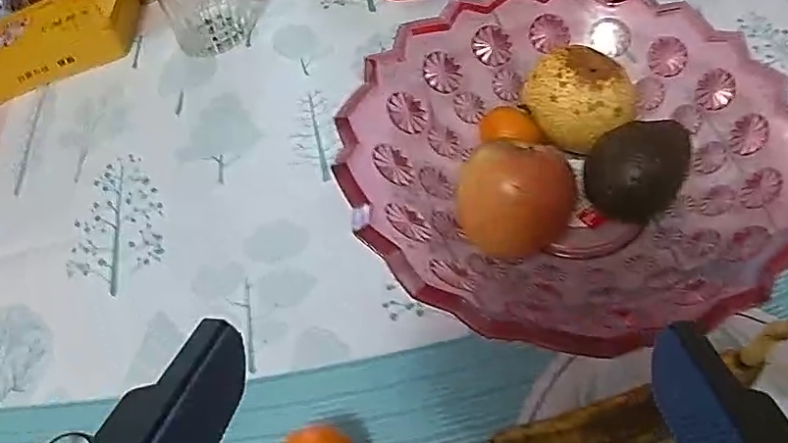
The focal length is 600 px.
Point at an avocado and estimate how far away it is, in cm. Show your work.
Location: (637, 168)
Edge pixels: (637, 120), (637, 224)
Size in pixels = 224 - 120 = 104 px
True size ≈ 6.0 cm
Depth = focal length · true size / size in pixels = 600 · 6.0 / 104 = 34.6 cm
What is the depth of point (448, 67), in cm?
40.3
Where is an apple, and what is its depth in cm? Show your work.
Location: (514, 197)
Edge pixels: (455, 195), (574, 209)
Size in pixels = √((574 - 455)² + (209 - 195)²) = 120 px
True size ≈ 6.5 cm
Depth = focal length · true size / size in pixels = 600 · 6.5 / 120 = 32.5 cm
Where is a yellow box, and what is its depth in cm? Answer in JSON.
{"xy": [58, 35], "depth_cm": 49.7}
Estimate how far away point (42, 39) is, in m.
0.497
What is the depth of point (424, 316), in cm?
33.4
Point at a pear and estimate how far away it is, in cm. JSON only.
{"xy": [583, 99], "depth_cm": 35.2}
